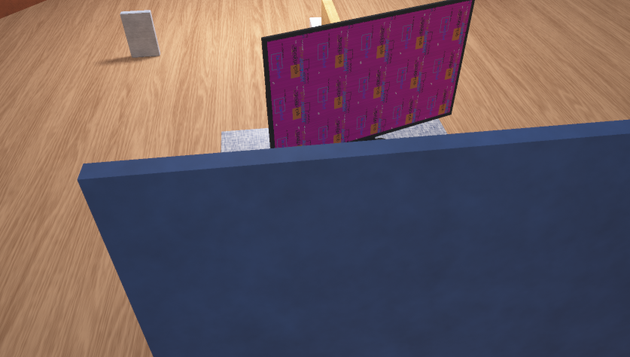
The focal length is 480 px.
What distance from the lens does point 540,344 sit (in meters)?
0.633

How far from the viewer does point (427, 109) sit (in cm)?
129.7

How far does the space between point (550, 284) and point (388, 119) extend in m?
0.764

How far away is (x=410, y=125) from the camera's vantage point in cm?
130.5

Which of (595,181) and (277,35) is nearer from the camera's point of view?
(595,181)

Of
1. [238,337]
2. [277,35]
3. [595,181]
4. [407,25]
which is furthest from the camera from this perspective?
[407,25]

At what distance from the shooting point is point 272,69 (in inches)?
40.04

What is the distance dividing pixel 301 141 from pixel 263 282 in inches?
28.28

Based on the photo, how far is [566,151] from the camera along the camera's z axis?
416 millimetres

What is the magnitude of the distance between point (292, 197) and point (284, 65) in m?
0.666

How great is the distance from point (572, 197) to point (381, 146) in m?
0.201

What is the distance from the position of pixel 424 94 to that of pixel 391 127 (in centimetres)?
12.0

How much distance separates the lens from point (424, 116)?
1.306 metres

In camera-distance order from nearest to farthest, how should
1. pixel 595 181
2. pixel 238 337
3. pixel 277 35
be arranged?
pixel 595 181 < pixel 238 337 < pixel 277 35

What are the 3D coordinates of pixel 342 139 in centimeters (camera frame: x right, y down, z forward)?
(7.1, -9.8, 122.7)

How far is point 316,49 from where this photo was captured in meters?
1.035

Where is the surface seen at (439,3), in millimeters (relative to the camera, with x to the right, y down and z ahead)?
(284, -400, 1104)

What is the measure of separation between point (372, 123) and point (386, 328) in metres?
0.749

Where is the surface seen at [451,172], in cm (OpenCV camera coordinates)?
(11.8, -0.5, 41.4)

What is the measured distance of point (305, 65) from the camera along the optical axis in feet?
3.438

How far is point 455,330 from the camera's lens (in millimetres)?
583

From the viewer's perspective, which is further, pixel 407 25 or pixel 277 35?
pixel 407 25
